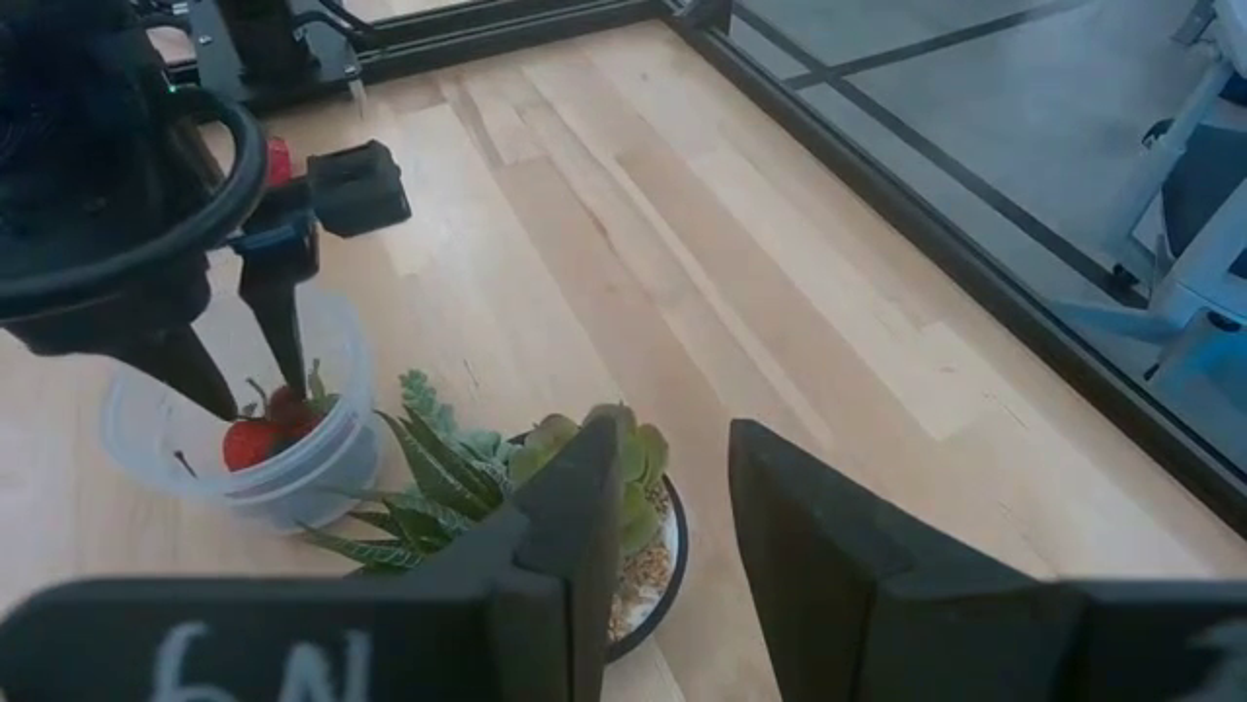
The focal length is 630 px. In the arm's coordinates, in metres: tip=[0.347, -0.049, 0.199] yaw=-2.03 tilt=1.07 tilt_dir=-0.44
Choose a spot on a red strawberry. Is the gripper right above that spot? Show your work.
Red strawberry: at (254, 435)
Going straight down, the gripper lands: below the image
Error right in the image ≈ -0.199 m
Error up in the image ≈ 0.114 m
Image right, in the arm's axes = (cos(yaw), sin(yaw)) = (cos(-2.03), sin(-2.03)) = (-0.443, -0.896)
Image up, in the arm's axes = (-sin(yaw), cos(yaw)) = (0.896, -0.443)
Move = error right × image right + error up × image up = -0.199 × (-0.443, -0.896) + 0.114 × (0.896, -0.443) = (0.190, 0.128) m
Target = tip + move = (0.347, -0.049) + (0.190, 0.128) = (0.537, 0.079) m
Length of the move = √(0.190² + 0.128²) = 0.229 m
Lined up (within 0.02 m)? 0.229 ≥ 0.02, so no
